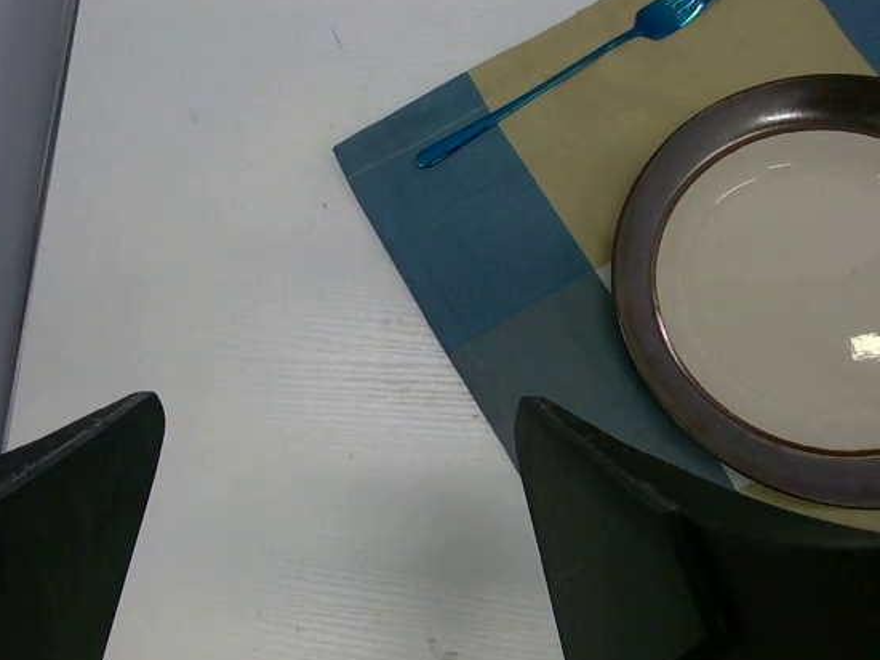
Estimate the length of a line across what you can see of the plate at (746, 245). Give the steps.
Physical size: about 20.2 cm
Edge pixels: (746, 92), (746, 474)
Apparent size = 474 - 92 = 382 px
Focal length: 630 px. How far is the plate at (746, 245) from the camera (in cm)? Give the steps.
Depth = focal length * physical size / apparent size = 630 * 20.2 / 382 = 33.3 cm
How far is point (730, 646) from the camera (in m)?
0.064
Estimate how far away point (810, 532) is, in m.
0.067
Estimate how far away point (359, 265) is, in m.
0.379
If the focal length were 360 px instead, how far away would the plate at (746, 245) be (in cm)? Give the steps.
Depth = focal length * physical size / apparent size = 360 * 20.2 / 382 = 19.0 cm
